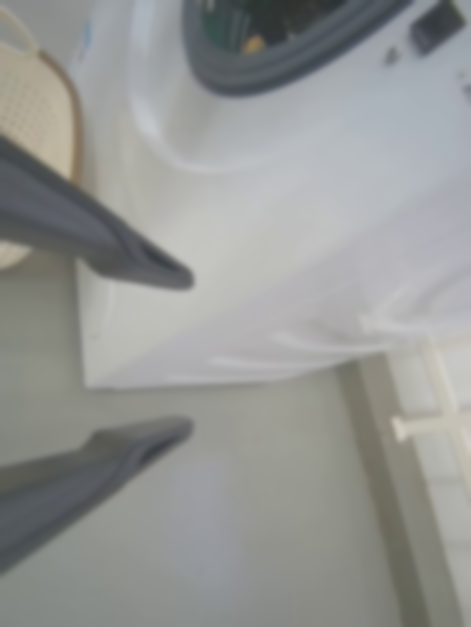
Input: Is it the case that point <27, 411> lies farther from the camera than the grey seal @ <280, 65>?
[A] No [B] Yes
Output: B
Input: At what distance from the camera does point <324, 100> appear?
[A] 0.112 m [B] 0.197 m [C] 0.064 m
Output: B
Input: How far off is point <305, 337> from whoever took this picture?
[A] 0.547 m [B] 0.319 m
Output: B
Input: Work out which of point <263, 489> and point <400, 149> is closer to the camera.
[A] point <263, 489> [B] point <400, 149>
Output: B
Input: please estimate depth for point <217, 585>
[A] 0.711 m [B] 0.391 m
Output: B
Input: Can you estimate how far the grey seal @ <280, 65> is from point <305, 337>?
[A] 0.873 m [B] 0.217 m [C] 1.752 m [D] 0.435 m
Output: B
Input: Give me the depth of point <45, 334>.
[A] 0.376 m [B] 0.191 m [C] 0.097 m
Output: A
